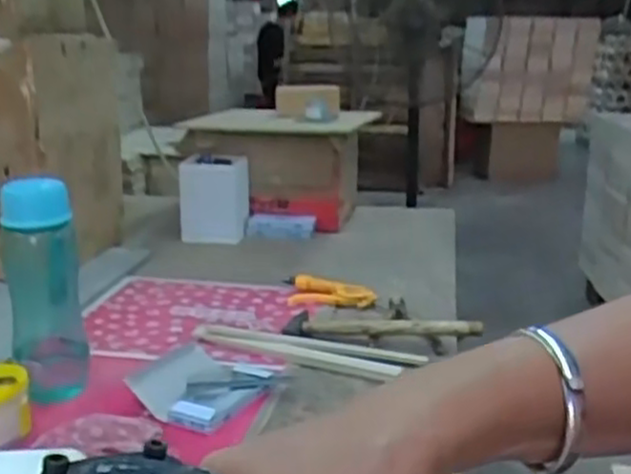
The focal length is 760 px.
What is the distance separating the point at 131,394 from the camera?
2.595 ft

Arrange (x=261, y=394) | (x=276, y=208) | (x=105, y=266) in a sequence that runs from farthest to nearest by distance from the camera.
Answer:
(x=276, y=208), (x=105, y=266), (x=261, y=394)

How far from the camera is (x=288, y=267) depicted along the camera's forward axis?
1.478m

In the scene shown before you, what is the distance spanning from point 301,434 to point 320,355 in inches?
24.56

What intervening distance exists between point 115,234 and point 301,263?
0.367 m

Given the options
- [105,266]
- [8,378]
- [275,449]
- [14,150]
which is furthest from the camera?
[105,266]

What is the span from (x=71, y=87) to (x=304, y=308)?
0.480m

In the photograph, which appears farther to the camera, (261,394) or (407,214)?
(407,214)

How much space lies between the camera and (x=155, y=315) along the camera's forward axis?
104.8 cm

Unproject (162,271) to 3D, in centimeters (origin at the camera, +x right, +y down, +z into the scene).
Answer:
(-27.6, 6.3, 137.1)

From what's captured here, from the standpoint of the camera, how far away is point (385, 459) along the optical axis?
272 millimetres

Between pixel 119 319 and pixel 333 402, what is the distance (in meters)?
0.367

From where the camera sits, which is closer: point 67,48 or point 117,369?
point 117,369

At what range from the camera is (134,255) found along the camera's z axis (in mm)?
1322

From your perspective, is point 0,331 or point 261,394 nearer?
point 261,394

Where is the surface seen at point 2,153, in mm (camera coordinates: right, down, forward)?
(-438, -117, 1062)

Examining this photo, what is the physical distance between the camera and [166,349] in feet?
3.113

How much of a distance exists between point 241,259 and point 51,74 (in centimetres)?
51.5

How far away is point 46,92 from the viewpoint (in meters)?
1.068

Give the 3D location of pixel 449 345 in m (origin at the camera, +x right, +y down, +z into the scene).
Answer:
(0.164, 0.133, 0.930)

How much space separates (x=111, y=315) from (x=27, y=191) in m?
0.322

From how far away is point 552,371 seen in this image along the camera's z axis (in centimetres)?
30.5

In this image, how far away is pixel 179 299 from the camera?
3.658 feet
